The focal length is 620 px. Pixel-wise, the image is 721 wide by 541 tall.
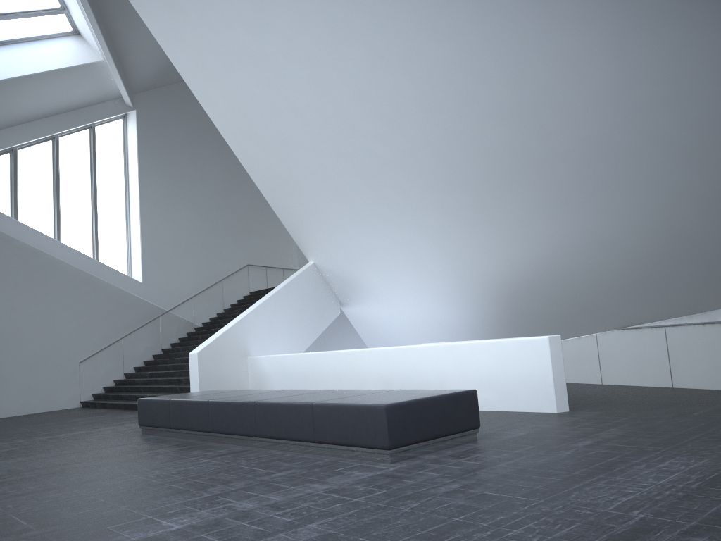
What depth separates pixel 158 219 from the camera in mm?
21272

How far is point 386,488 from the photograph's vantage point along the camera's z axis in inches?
199

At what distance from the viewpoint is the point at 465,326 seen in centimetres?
1623

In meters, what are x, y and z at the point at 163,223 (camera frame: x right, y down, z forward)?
(-6.75, -1.61, 21.42)

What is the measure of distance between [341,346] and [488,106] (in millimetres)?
17193

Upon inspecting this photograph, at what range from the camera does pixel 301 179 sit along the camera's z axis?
14.8m

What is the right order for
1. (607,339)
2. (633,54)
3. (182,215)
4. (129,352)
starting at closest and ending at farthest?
(633,54) < (607,339) < (129,352) < (182,215)

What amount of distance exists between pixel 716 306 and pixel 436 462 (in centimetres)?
672

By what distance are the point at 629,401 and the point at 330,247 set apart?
929 centimetres

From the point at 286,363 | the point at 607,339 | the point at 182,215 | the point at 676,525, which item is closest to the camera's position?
the point at 676,525

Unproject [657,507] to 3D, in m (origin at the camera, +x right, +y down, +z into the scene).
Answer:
(1.89, 1.51, 3.97)

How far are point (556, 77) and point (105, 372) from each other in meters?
15.7

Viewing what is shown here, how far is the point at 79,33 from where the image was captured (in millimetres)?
17839

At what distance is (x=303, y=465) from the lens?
630cm

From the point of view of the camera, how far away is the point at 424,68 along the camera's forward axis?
9590 mm

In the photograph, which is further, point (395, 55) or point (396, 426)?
point (395, 55)

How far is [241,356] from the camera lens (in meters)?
14.6

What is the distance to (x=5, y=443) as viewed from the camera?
1028cm

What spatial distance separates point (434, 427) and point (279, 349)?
1011 cm

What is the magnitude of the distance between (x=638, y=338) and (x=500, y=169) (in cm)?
439

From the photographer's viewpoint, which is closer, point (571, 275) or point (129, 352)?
point (571, 275)

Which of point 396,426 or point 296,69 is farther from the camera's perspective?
point 296,69

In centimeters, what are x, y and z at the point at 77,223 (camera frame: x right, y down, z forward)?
(-873, -145, 1929)
